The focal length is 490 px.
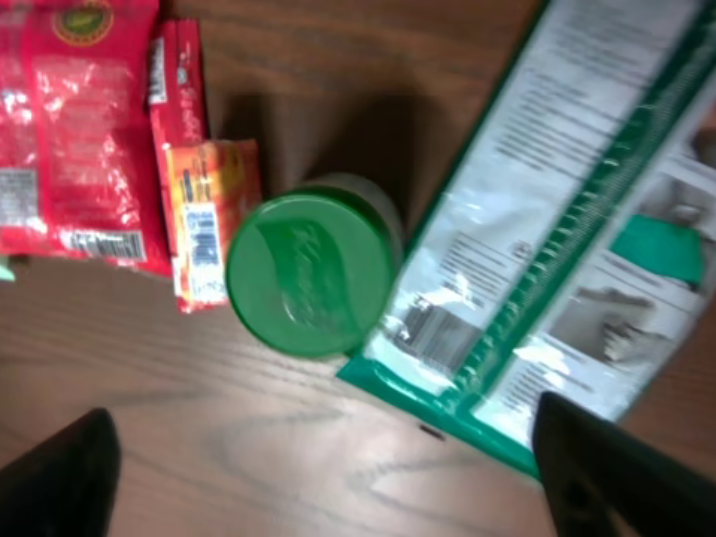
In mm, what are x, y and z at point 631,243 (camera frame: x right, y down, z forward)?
(122, -11, 228)

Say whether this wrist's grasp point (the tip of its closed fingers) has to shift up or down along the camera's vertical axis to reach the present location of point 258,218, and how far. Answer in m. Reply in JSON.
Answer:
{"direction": "up", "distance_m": 0.053}

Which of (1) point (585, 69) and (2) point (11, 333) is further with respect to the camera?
(2) point (11, 333)

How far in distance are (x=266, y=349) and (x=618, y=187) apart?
0.198 meters

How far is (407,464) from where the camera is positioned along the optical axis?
0.961 ft

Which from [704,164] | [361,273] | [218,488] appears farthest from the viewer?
[218,488]

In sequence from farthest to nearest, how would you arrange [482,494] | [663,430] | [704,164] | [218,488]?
[218,488] → [482,494] → [663,430] → [704,164]

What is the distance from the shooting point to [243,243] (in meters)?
0.179

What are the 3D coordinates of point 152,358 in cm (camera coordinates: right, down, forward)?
(-13.0, 5.7, 29.6)

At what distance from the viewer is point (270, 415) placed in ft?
0.970

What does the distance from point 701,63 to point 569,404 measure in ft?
0.635

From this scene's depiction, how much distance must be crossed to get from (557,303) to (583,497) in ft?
0.542

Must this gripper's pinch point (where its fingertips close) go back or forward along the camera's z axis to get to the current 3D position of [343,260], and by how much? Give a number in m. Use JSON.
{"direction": "forward", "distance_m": 0.082}

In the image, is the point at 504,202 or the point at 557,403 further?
the point at 504,202

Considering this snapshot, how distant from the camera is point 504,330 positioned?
24.7cm

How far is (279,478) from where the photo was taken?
0.308m

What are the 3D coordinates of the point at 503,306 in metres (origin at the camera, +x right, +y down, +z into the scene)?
(0.071, 0.019, 0.245)

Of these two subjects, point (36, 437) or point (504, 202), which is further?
point (36, 437)

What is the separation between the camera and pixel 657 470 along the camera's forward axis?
6.9 cm

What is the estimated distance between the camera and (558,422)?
0.091 metres

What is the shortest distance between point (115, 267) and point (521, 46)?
250 mm

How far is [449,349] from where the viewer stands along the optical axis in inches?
10.03

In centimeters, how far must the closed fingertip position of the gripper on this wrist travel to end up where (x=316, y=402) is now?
20.1

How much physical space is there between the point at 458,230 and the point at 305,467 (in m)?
0.177

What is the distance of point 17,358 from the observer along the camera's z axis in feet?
1.017

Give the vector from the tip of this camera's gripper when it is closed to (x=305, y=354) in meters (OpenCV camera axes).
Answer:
(-0.012, -0.001, 0.093)

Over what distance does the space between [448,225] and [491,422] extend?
0.107 metres
